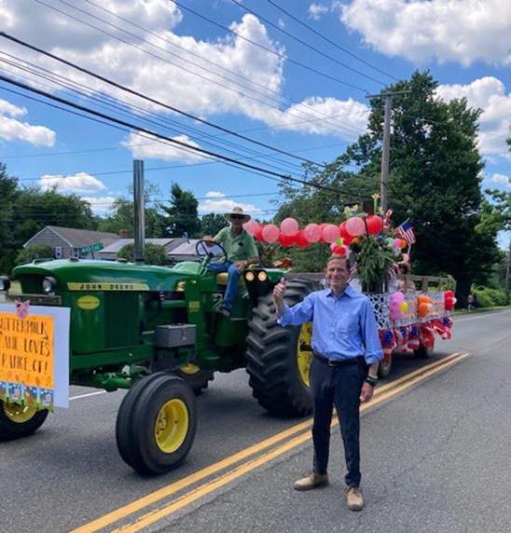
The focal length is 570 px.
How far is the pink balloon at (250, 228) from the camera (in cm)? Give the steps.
Opposite edges: (246, 222), (256, 232)
Real span ≈ 24.1 cm
Span in the image = √((256 - 246)² + (232 - 222)²) = 14 px
Depth = focal length · real span / span in the image = 570 · 24.1 / 14 = 981.2 cm
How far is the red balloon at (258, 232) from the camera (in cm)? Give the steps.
Opposite edges: (258, 223), (258, 240)
Real span ≈ 28.6 cm
Span in the image = 240 - 223 = 17 px
Depth = focal length · real span / span in the image = 570 · 28.6 / 17 = 958.9 cm
